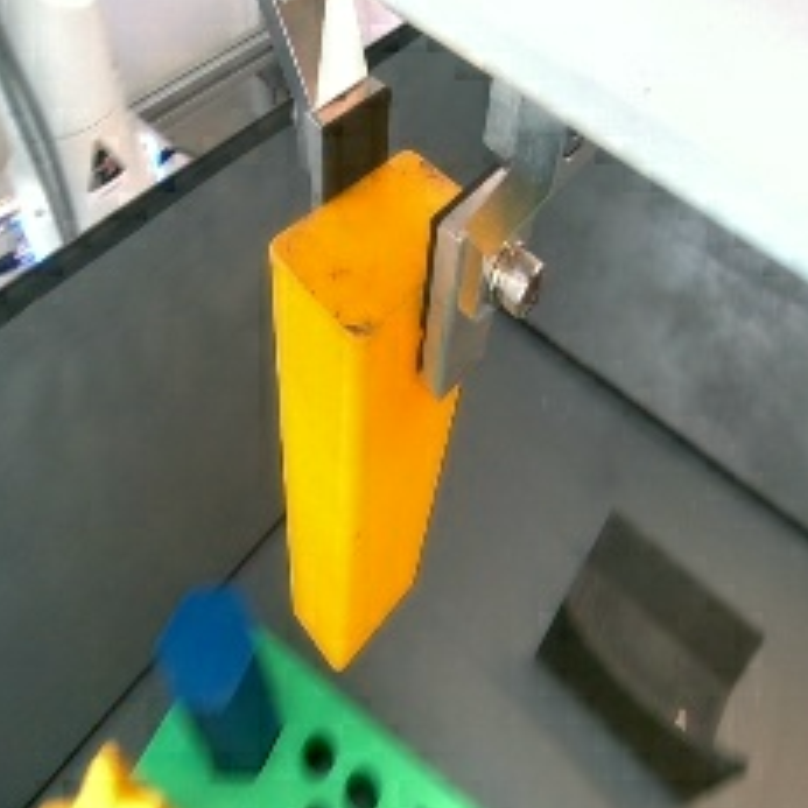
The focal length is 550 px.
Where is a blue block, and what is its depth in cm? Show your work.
Position in the image: (211, 666)
Edge pixels: (175, 695), (259, 671)
Size in the image = sqrt((259 - 175)**2 + (695 - 671)**2) = 87 px
Real size ~ 4.1 cm
Distance = focal length * real size / size in the image = 550 * 4.1 / 87 = 25.9 cm
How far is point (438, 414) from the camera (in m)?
0.179
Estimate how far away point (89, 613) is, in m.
0.386
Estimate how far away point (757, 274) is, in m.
0.482
